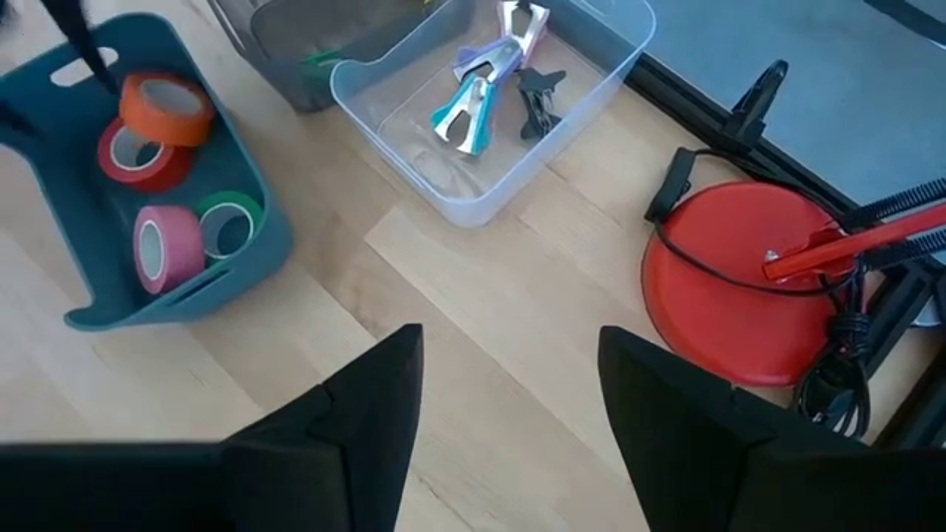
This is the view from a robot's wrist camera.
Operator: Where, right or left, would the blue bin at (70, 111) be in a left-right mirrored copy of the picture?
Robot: Right.
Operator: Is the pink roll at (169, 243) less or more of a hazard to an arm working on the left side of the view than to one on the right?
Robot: More.
